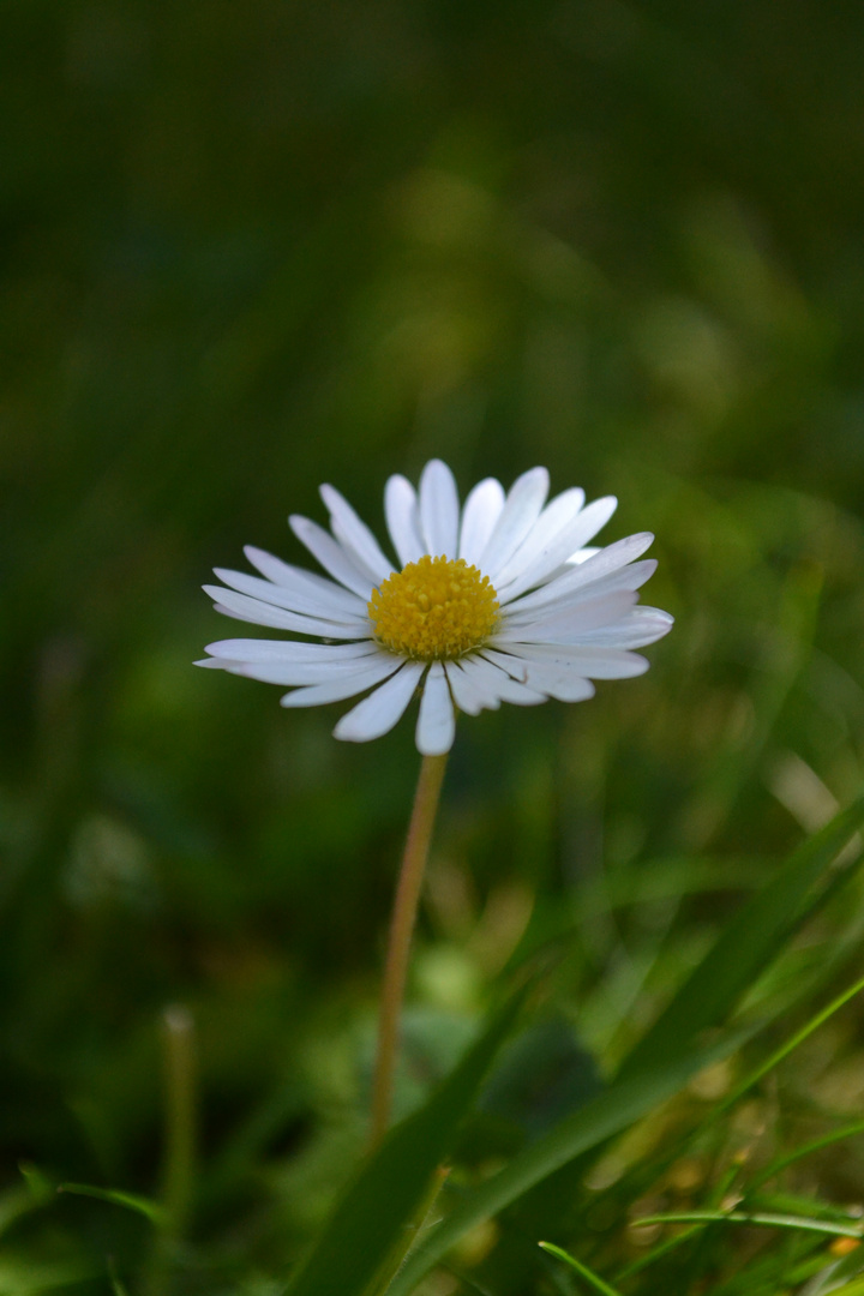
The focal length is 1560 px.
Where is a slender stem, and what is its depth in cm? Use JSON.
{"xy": [403, 939], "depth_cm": 7.9}
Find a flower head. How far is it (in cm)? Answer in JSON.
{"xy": [443, 606], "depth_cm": 8.2}
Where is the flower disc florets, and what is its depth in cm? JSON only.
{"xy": [435, 610], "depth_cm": 8.2}
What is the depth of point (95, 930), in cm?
10.1
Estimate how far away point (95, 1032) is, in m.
0.097
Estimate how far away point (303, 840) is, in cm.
10.8
